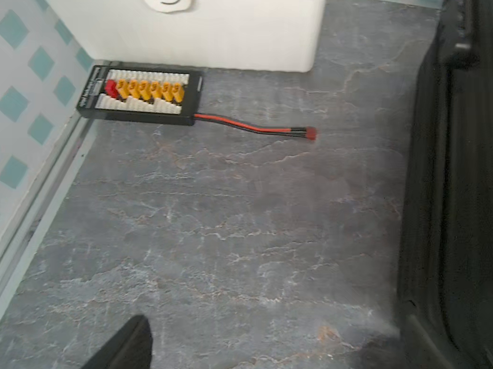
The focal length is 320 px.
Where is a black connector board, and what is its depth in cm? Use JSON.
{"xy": [151, 94], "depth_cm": 39.4}
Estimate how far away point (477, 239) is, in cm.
18.1
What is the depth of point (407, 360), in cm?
9.2
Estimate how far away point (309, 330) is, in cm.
29.3
